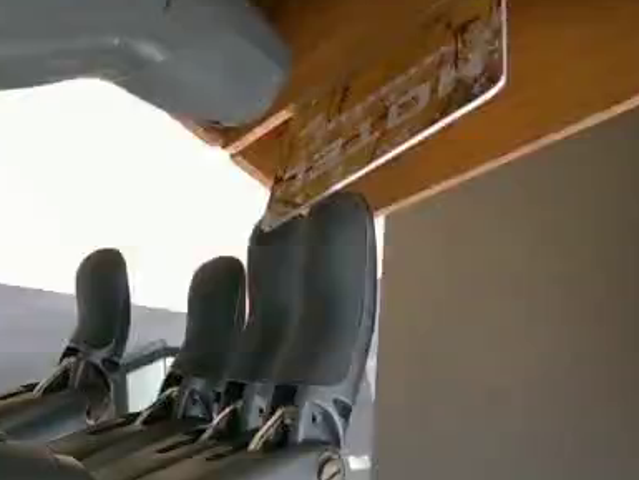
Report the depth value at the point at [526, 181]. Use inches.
Maybe 11.4 inches.
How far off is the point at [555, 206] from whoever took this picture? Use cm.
It's 27.5 centimeters away.
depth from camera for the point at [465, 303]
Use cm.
Close to 28.2 centimeters.
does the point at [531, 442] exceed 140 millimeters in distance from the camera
yes
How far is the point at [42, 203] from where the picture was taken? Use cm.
Roughly 44.8 centimeters from the viewpoint.
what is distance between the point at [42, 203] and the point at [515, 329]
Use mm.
Close to 314 millimeters.
